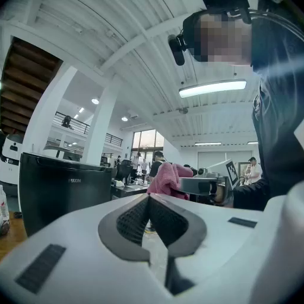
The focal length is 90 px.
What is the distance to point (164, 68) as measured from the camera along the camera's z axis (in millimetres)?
1230

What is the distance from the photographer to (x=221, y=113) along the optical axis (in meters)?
2.149

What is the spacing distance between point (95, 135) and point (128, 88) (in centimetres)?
133.1

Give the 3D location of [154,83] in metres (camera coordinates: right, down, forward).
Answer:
(0.068, -1.416, 1.583)

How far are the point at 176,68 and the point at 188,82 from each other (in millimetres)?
379

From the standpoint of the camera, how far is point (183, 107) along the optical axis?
7.215 feet

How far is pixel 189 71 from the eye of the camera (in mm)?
1194

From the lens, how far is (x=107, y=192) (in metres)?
0.444

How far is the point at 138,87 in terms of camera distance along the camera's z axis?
5.613 feet

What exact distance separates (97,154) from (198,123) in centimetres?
315.6

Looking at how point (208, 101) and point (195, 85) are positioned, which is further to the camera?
point (208, 101)

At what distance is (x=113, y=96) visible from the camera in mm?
1390

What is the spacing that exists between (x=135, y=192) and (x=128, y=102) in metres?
1.894

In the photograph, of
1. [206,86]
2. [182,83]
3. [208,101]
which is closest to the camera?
[206,86]

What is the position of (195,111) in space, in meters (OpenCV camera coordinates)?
(1.140, -1.032, 2.101)

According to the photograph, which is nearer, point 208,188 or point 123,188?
point 208,188

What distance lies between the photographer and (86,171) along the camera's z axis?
13.23 inches
